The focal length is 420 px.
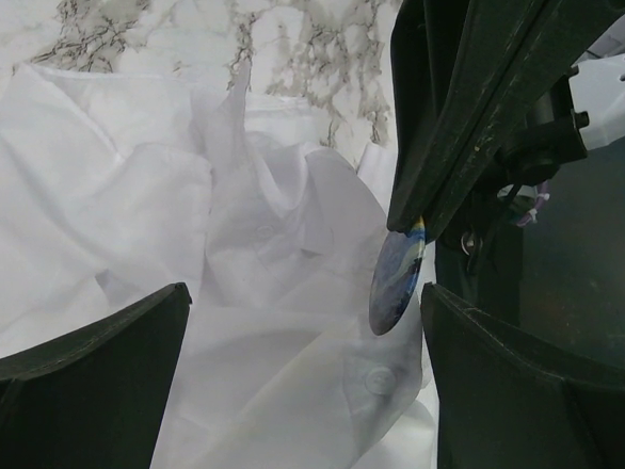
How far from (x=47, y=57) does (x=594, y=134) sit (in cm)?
46.3

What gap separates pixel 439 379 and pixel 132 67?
1.232 ft

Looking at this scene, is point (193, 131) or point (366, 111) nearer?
point (193, 131)

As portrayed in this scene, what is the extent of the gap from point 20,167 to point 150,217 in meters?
0.10

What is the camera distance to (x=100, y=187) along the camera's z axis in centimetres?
32.6

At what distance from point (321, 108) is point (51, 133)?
24.7 cm

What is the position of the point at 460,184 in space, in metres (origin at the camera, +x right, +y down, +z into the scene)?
(0.042, -0.014, 0.118)

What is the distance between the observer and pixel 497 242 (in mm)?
475

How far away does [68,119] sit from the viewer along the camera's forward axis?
331 millimetres

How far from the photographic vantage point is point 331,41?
47.1cm

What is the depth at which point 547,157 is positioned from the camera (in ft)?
1.21

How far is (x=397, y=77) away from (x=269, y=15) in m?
0.36

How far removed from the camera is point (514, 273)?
47.3cm

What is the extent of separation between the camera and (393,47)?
14.9cm

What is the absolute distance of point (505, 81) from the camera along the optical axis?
0.10 meters

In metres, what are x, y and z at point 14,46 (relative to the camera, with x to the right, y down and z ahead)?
(-0.244, -0.154, 0.346)

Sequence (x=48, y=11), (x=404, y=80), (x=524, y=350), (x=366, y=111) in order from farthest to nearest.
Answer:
1. (x=366, y=111)
2. (x=48, y=11)
3. (x=404, y=80)
4. (x=524, y=350)

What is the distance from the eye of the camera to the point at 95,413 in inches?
3.53

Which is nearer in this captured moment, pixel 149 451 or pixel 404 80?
pixel 149 451

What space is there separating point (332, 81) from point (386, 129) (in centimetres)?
7.9

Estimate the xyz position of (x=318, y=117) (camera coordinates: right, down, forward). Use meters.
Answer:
(0.006, -0.121, 0.436)

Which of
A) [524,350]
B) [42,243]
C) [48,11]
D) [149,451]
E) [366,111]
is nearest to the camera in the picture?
[524,350]

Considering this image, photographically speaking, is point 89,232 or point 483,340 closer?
point 483,340
